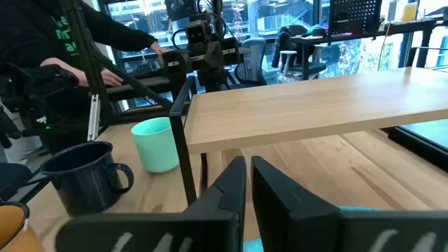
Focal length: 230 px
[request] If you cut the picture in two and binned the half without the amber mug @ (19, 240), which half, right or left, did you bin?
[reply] right
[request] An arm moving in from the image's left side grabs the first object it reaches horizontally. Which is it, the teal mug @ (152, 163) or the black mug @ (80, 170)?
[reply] the black mug
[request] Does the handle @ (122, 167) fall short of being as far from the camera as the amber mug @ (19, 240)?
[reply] no
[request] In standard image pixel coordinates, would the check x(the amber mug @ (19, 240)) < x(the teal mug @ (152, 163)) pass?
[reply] yes
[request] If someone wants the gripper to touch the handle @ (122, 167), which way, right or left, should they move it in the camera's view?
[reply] left
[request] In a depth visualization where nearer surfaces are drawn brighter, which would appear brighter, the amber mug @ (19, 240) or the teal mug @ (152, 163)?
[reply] the amber mug
